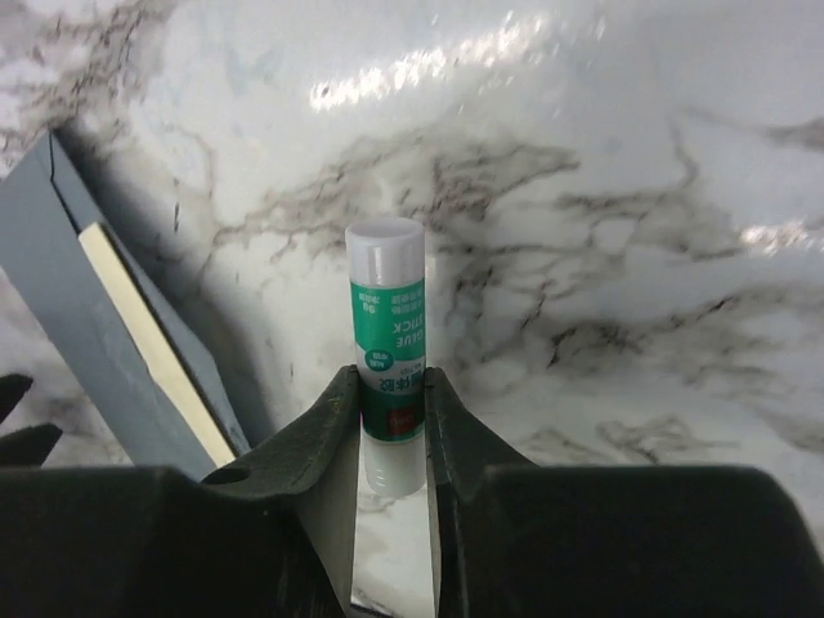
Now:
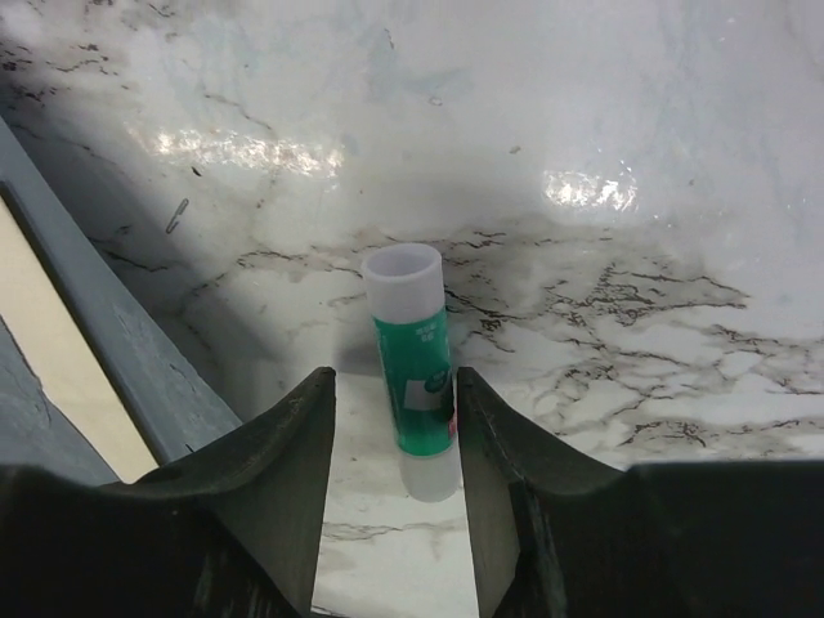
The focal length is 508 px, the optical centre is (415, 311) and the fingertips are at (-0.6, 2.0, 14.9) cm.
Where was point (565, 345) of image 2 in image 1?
[440, 256]
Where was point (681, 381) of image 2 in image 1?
[567, 272]
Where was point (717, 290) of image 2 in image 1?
[541, 156]
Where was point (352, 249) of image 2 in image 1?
[267, 210]
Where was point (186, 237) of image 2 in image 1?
[184, 232]
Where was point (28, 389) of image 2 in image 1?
[143, 372]
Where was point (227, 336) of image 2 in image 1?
[226, 305]
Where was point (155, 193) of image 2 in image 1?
[163, 205]
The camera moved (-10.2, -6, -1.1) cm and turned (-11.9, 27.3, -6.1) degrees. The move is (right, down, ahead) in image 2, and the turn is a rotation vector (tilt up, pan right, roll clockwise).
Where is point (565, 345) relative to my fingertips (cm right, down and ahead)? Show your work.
In image 1: (440, 256)
Lens distortion: small
With the camera's turn undone = (440, 256) rotated by (11.9, -27.3, 6.1) degrees = (191, 121)
Parallax in x = 191 - 565 = -374 px
Pixels from centre = 191 - 415 = -224 px
Depth = (focal length * move right - pixels from centre * move ahead) / parallax = (508 * (-10.2) - (-224) * (-1.1)) / (-374) = (-5181.6 - 246.4) / (-374) = -5428 / (-374) = 14.5 cm
Right of the camera = (x - centre x) * depth / focal length = (565 - 415) * 14.5 / 508 = 4.3 cm
Down from the camera = (y - centre y) * depth / focal length = (345 - 311) * 14.5 / 508 = 1.0 cm
Offset = (right, down, depth) - fingertips = (4.3, 1.0, 14.5) - (-0.6, 2.0, 14.9) = (4.9, -1.0, -0.4) cm
Between the fingers? maybe
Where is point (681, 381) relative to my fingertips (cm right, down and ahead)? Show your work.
In image 1: (567, 272)
Lens distortion: small
With the camera's turn undone = (567, 272) rotated by (11.9, -27.3, 6.1) degrees = (329, 167)
Parallax in x = 329 - 681 = -352 px
Pixels from centre = 329 - 415 = -86 px
Depth = (focal length * move right - pixels from centre * move ahead) / parallax = (508 * (-10.2) - (-86) * (-1.1)) / (-352) = (-5181.6 - 94.6) / (-352) = -5276.2 / (-352) = 15.0 cm
Right of the camera = (x - centre x) * depth / focal length = (681 - 415) * 15.0 / 508 = 7.9 cm
Down from the camera = (y - centre y) * depth / focal length = (381 - 311) * 15.0 / 508 = 2.1 cm
Offset = (right, down, depth) - fingertips = (7.9, 2.1, 15.0) - (-0.6, 2.0, 14.9) = (8.5, 0.1, 0.1) cm
Between the fingers? no
